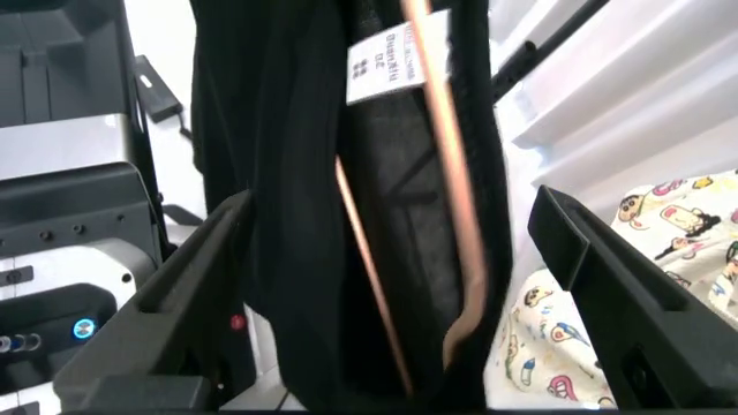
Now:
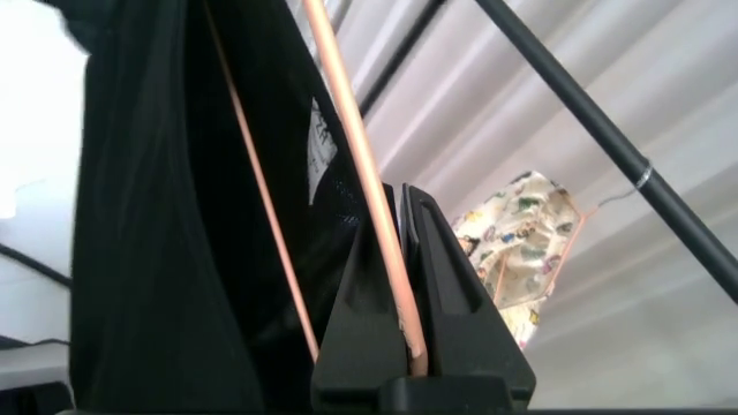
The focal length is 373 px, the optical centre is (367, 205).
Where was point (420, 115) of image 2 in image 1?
[630, 32]
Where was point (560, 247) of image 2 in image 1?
out of view
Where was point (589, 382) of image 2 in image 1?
out of view
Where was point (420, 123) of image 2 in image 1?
[627, 43]
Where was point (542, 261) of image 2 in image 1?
out of view
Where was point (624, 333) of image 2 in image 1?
out of view
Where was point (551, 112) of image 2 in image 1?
out of view
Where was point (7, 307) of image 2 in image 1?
[195, 189]
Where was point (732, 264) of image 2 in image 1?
out of view
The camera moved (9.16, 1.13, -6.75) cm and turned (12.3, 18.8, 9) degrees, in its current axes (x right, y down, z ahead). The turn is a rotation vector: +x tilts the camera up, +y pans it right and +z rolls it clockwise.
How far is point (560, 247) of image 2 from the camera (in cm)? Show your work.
In image 1: out of view, so can't triangulate
Depth: about 47.6 cm
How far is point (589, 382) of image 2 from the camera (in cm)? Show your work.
In image 1: out of view, so can't triangulate
Depth: about 92.3 cm
